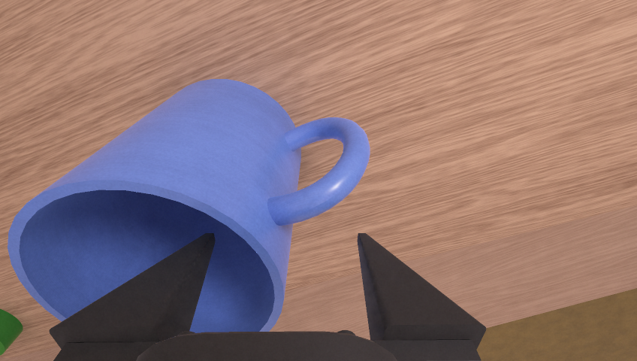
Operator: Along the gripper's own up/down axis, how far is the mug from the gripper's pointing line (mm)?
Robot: up by 37 millimetres
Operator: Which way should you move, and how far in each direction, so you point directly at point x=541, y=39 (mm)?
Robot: right by 121 millimetres and up by 61 millimetres
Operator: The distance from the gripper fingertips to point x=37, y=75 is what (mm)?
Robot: approx. 159 millimetres
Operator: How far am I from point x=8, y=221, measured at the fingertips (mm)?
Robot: approx. 222 millimetres
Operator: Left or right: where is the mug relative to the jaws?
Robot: left
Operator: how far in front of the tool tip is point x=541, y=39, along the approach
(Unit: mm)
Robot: approx. 69 millimetres
